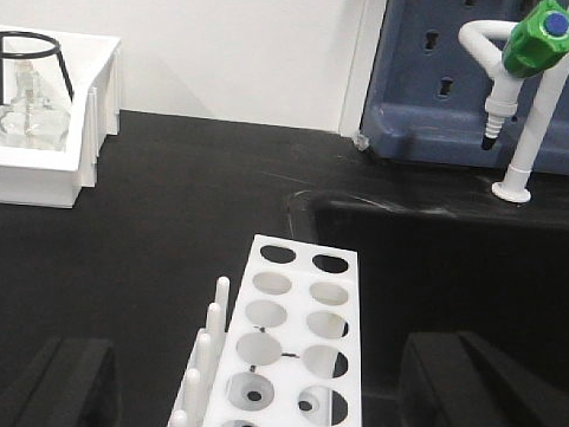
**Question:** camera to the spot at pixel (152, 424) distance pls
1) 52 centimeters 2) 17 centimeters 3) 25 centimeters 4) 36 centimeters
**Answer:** 4

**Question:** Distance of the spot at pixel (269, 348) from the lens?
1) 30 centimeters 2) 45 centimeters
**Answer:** 1

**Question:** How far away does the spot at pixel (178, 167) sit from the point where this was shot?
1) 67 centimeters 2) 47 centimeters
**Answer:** 1

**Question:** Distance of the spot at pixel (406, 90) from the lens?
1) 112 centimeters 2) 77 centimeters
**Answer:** 2

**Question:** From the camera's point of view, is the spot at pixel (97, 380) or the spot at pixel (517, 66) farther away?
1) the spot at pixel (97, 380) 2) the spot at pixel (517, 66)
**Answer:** 2

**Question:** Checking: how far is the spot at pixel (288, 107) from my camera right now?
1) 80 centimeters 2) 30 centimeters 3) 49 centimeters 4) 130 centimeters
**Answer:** 1

